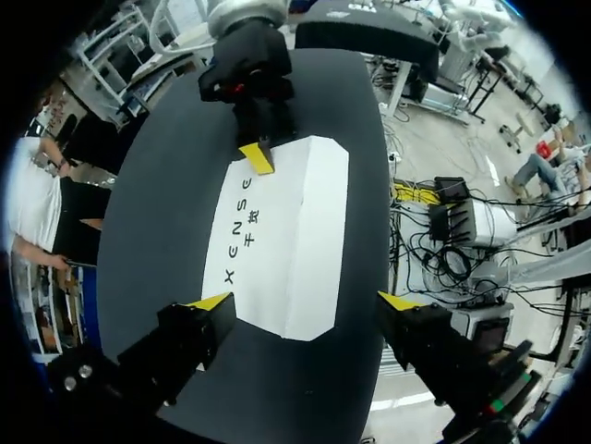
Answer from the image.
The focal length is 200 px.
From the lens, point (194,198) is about 30.1cm away.
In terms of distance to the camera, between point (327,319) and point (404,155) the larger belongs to point (404,155).
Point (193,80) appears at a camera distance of 42.9cm.
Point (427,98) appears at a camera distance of 102.0cm.
